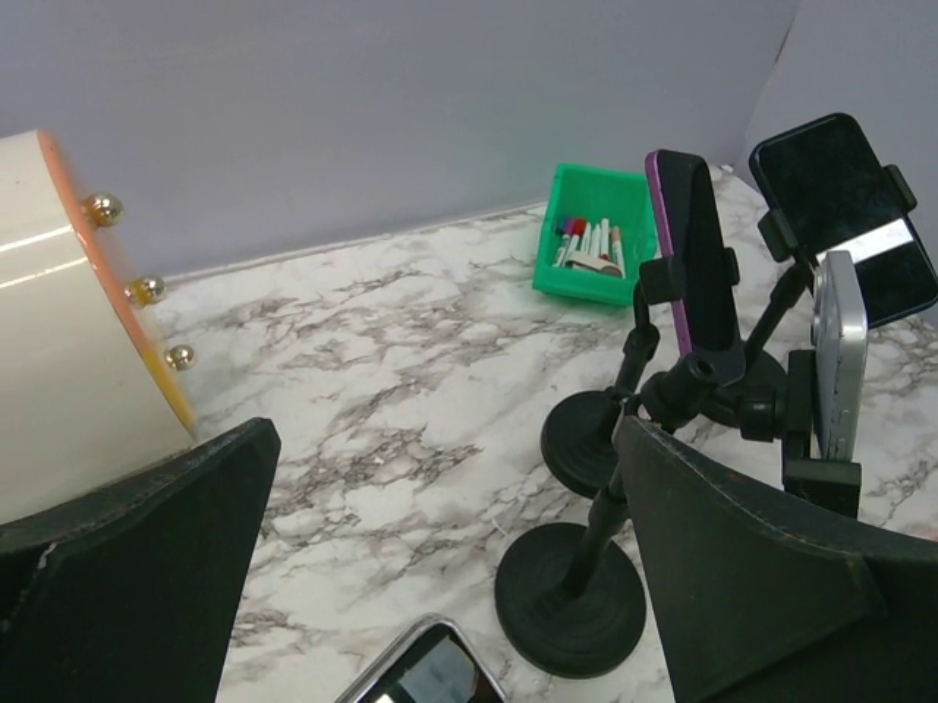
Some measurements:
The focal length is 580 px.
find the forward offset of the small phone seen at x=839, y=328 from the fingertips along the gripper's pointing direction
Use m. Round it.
0.04 meters.
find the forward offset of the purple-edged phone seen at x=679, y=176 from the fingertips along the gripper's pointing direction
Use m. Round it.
0.22 meters.
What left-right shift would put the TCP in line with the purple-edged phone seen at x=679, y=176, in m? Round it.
0.13 meters to the right.
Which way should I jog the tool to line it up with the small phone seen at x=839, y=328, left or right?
Right.
